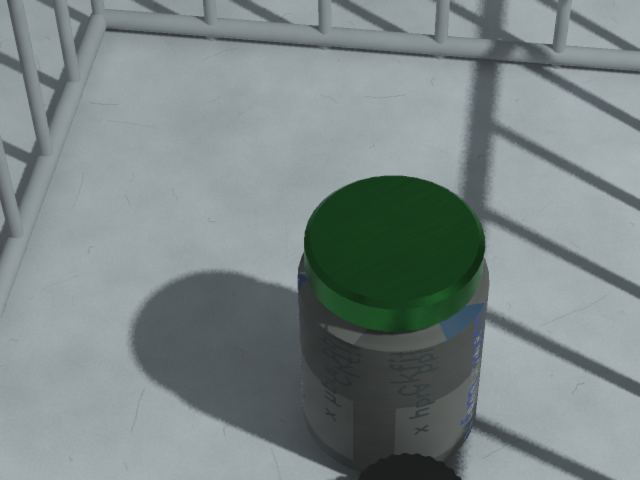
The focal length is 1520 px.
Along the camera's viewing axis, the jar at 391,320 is 477 mm out.
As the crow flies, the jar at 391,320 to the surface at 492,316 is 125 mm.
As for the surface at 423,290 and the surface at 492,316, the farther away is the surface at 492,316.
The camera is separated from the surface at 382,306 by 473 mm.
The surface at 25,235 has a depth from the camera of 614 mm.
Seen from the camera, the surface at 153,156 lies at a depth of 656 mm.
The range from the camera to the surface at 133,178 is 647 mm.
